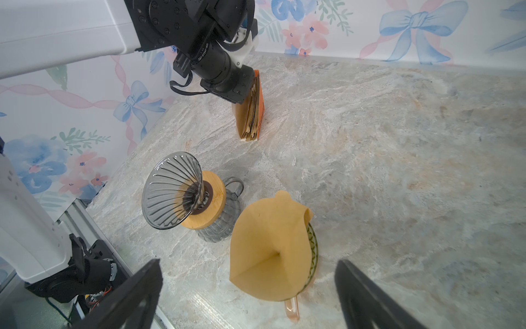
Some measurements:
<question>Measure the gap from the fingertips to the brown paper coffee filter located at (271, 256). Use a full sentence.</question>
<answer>Right now, the brown paper coffee filter located at (271, 256) is 6.8 in from the gripper tips.</answer>
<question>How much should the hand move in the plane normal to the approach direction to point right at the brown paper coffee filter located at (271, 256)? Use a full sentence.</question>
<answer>The alignment correction needed for the brown paper coffee filter located at (271, 256) in the end effector's frame is 1.3 in to the right and 5.1 in down.</answer>
